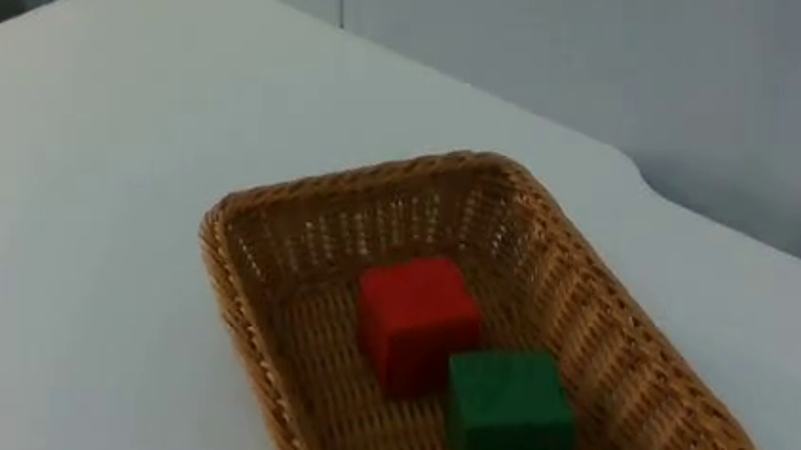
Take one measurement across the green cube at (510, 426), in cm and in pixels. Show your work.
Actual size ≈ 5.9 cm
Edges: (447, 426), (574, 426)
Size in pixels = 574 - 447 = 127 px
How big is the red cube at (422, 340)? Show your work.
Actual size ≈ 6.7 cm
Edges: (407, 263), (432, 391)
Size in pixels = sqrt((432 - 407)^2 + (391 - 263)^2) = 130 px
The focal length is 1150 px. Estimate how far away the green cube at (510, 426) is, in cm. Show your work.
Distance from the camera = focal length * actual size / size in pixels = 1150 * 5.9 / 127 = 53.4 cm
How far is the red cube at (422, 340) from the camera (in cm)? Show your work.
Distance from the camera = focal length * actual size / size in pixels = 1150 * 6.7 / 130 = 59.3 cm
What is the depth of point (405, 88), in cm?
86.1
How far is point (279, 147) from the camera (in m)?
0.804
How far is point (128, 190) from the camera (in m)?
0.767
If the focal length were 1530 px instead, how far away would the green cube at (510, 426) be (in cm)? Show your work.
Distance from the camera = focal length * actual size / size in pixels = 1530 * 5.9 / 127 = 71.1 cm
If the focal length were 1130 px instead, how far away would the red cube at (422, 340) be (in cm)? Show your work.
Distance from the camera = focal length * actual size / size in pixels = 1130 * 6.7 / 130 = 58.2 cm
